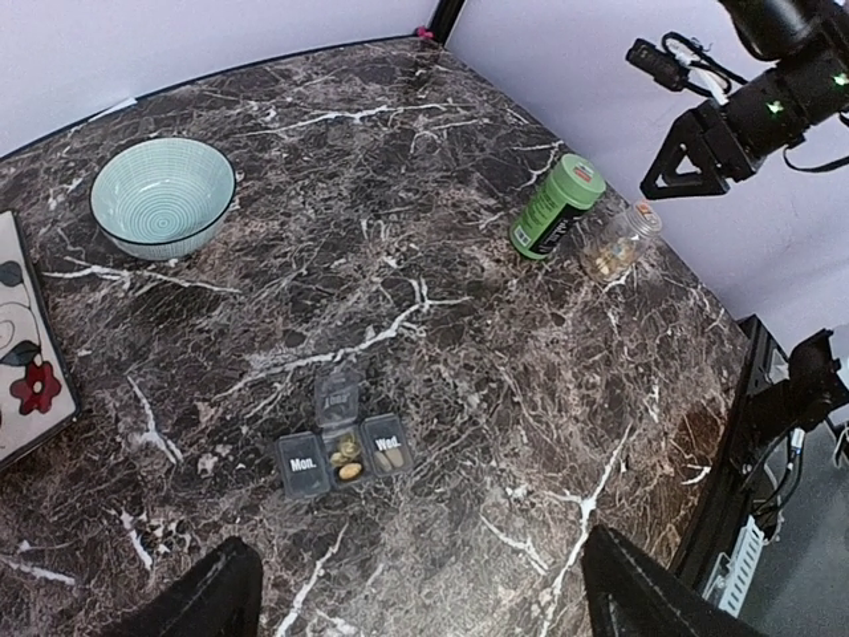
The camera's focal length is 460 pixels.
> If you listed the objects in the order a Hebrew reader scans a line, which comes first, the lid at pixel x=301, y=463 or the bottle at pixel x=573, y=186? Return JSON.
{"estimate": "the bottle"}
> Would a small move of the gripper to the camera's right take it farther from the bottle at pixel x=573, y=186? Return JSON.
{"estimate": "no"}
